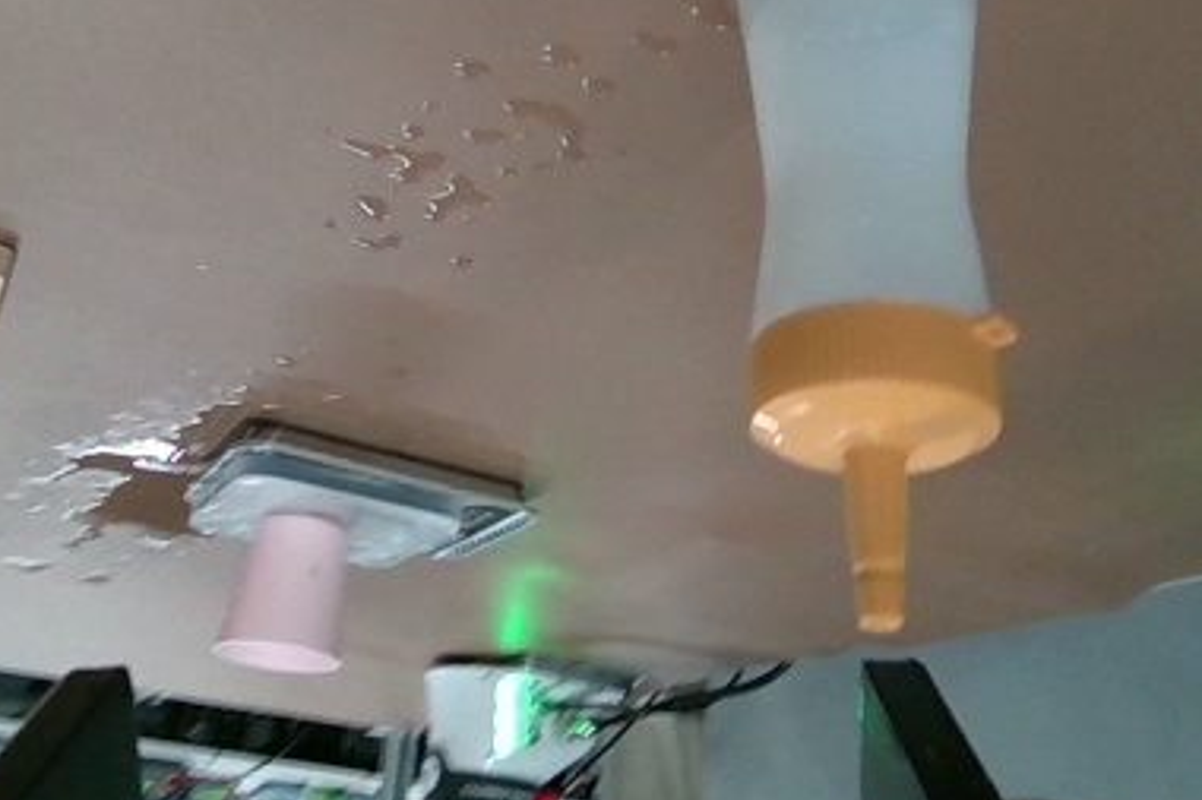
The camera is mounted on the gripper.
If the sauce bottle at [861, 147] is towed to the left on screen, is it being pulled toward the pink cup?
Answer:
Yes
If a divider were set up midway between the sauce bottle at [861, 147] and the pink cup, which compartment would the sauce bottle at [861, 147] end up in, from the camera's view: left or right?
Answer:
Right
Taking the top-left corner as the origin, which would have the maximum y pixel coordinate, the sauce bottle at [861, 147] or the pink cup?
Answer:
The pink cup
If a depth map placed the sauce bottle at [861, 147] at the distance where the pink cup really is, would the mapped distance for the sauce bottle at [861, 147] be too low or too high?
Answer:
Too high
